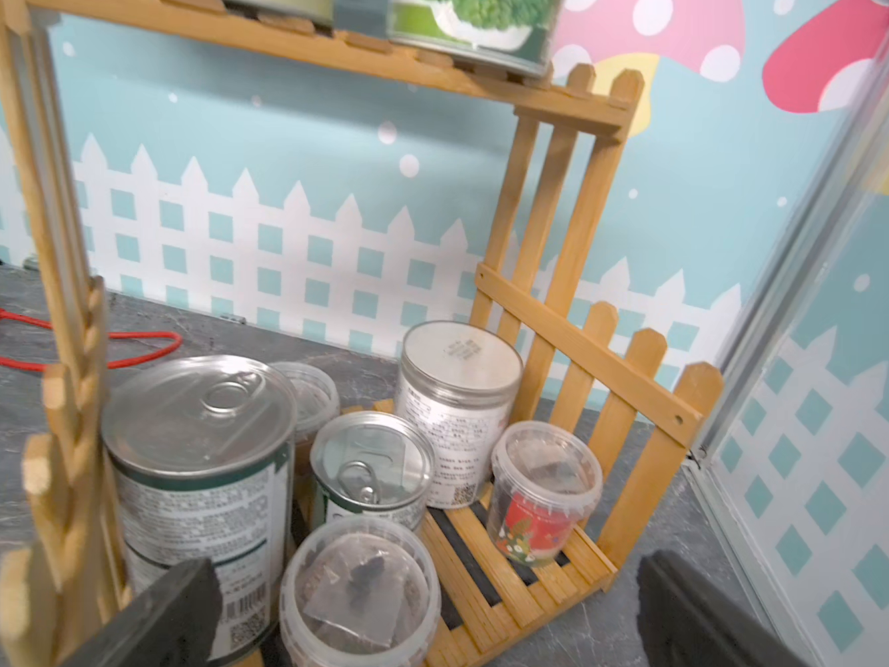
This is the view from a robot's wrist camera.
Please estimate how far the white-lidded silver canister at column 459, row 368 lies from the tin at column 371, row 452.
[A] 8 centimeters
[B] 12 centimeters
A

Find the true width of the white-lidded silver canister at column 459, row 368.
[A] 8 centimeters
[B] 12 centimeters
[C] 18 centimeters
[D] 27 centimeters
A

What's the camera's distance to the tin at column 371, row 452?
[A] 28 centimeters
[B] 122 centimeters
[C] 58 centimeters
A

